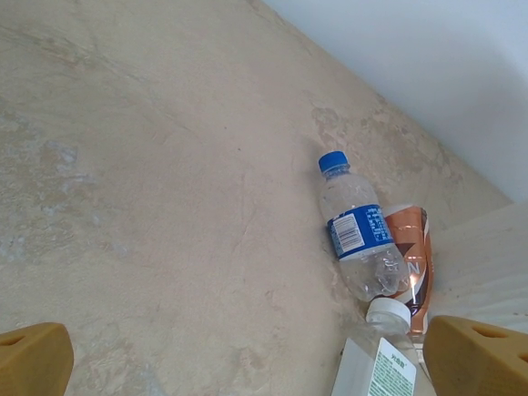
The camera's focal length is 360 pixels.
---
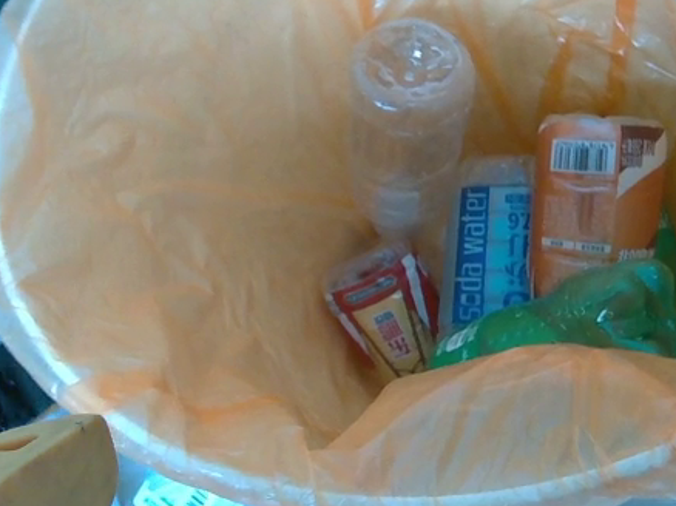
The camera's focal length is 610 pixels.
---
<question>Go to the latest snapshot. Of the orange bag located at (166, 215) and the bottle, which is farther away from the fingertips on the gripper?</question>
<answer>The bottle</answer>
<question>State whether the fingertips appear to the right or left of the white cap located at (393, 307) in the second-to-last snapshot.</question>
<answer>Left</answer>
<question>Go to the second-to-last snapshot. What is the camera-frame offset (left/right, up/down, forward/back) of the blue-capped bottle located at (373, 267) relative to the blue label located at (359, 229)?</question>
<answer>Right: 0.012 meters, down: 0.035 meters, back: 0.005 meters</answer>
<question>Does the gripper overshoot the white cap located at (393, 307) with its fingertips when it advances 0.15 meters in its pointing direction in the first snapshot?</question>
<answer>No</answer>
